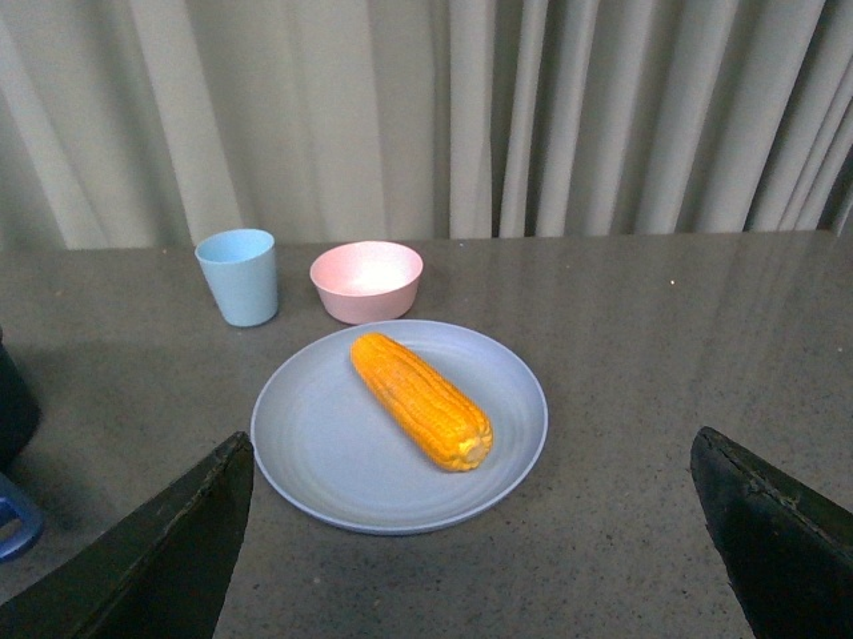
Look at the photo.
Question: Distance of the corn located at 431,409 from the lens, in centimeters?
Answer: About 38.0 cm from the camera.

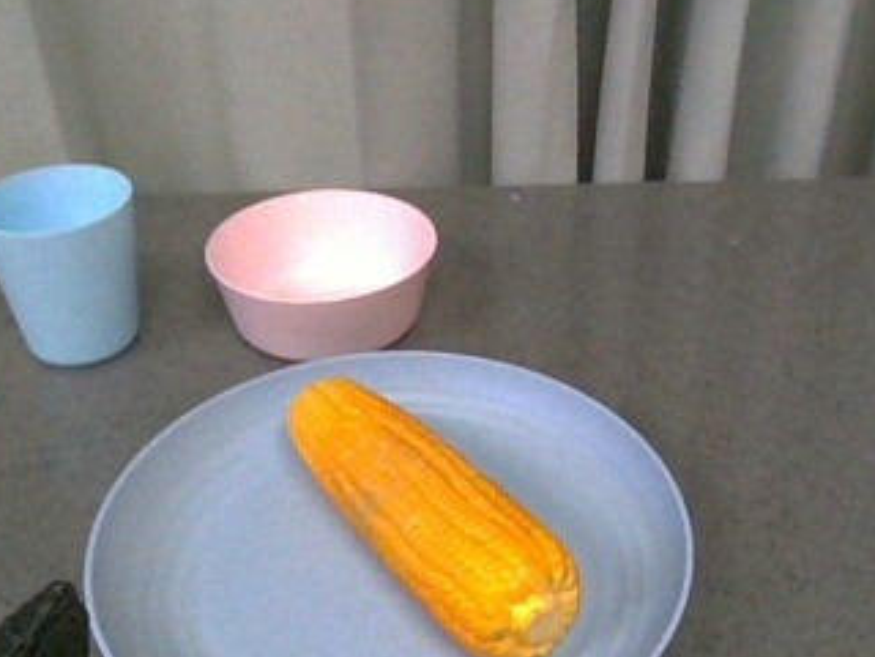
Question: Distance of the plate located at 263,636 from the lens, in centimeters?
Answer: About 39.6 cm from the camera.

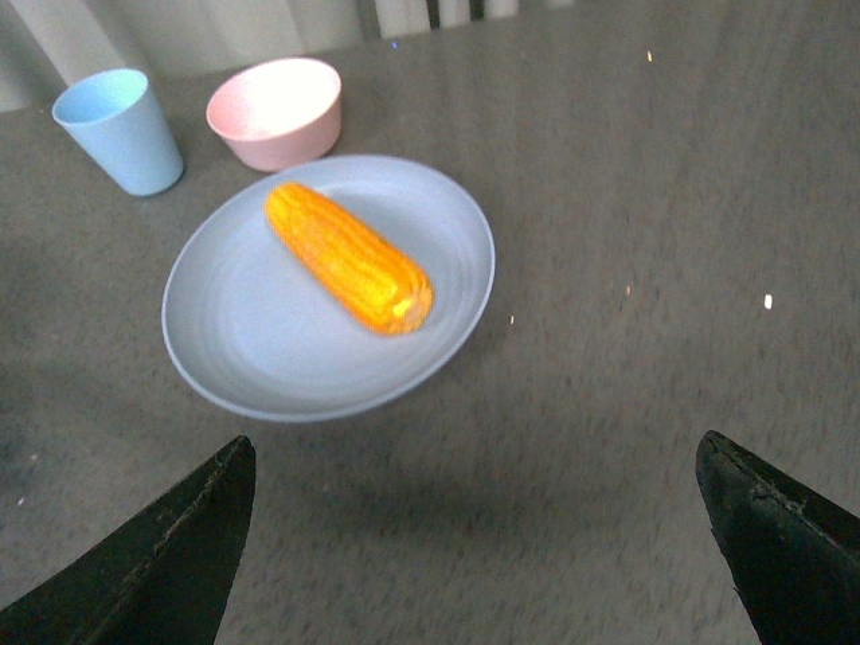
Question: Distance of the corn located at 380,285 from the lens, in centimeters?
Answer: About 31.6 cm from the camera.

